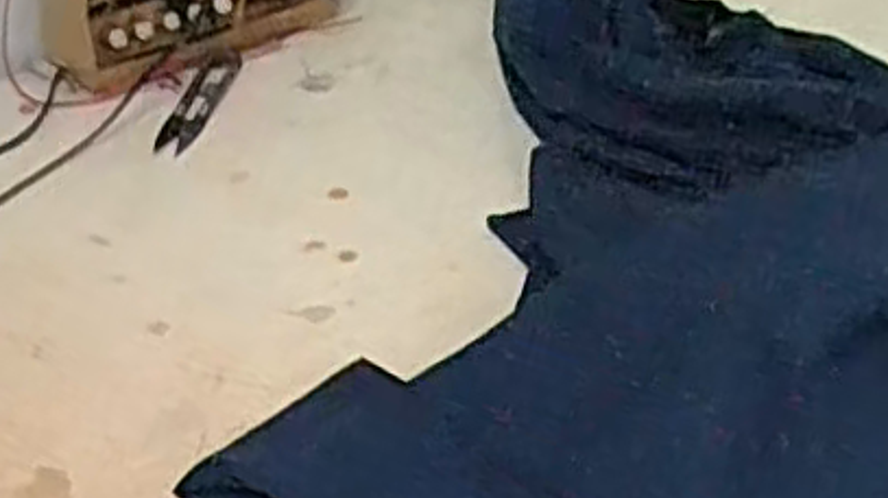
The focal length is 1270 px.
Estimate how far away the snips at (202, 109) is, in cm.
74.7
